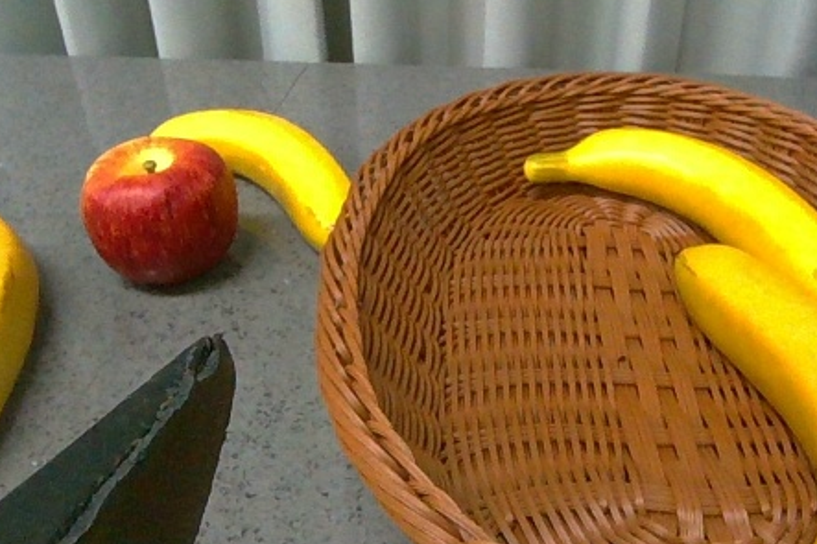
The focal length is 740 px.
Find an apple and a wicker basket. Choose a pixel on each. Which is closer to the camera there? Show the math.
Apple: at (157, 194), depth ≈ 34.5 cm
Wicker basket: at (570, 454), depth ≈ 27.0 cm
Depths: 27.0 < 34.5
Answer: wicker basket
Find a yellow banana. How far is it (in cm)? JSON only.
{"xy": [268, 150], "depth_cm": 42.1}
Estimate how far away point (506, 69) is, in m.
0.648
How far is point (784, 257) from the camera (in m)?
0.320
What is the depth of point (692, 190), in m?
0.376
